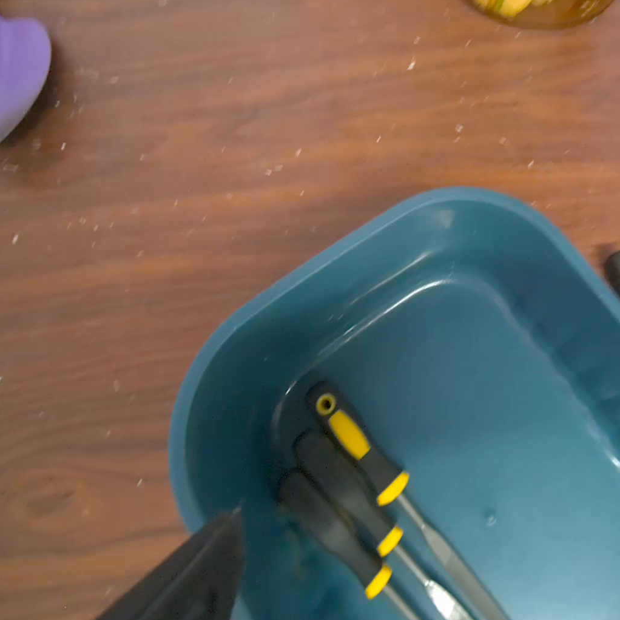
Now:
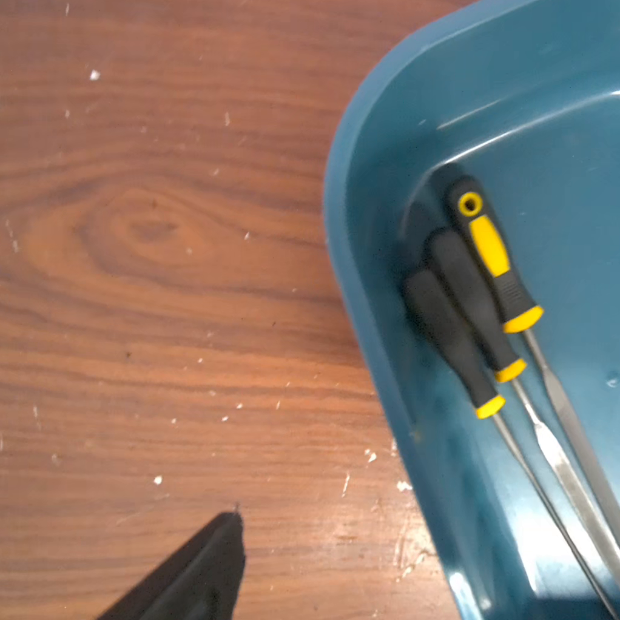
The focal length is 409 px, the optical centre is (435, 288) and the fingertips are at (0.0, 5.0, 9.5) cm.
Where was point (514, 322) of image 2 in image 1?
[385, 493]
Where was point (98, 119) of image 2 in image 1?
out of view
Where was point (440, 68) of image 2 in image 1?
[269, 321]
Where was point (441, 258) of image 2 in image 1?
[307, 459]
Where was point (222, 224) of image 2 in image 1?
[116, 478]
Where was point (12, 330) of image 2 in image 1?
out of view
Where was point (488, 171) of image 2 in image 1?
[343, 367]
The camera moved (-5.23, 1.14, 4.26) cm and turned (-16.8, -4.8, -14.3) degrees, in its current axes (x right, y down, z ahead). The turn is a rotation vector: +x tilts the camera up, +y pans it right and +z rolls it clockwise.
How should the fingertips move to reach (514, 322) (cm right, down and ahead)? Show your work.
Match in image 1: (385, 493)
Lens distortion: small
With the camera's turn undone = (385, 493) rotated by (16.8, 4.8, 14.3) degrees = (392, 346)
Shift in x = 392 - 514 = -122 px
Pixels from centre = 392 - 435 = -43 px
Depth = (focal length * move right - pixels from centre * move ahead) / shift = (409 * (-5.23) - (-43) * 4.26) / (-122) = (-2139.07 - (-183.18)) / (-122) = -1955.89 / (-122) = 16.0 cm
Right of the camera = (x - centre x) * depth / focal length = (514 - 435) * 16.0 / 409 = 3.1 cm
Down from the camera = (y - centre y) * depth / focal length = (322 - 288) * 16.0 / 409 = 1.3 cm
Offset = (right, down, depth) - fingertips = (3.1, 1.3, 16.0) - (0.0, 5.0, 9.5) = (3.1, -3.7, 6.5) cm
Between the fingers? no
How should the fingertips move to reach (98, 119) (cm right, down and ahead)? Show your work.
Match in image 1: out of view, so can't triangulate
Estimated depth: about 16.9 cm
Right of the camera: about -13.9 cm
Down from the camera: about -6.6 cm
Offset = (right, down, depth) - fingertips = (-13.9, -6.6, 16.9) - (0.0, 5.0, 9.5) = (-13.9, -11.6, 7.4) cm
Between the fingers? no
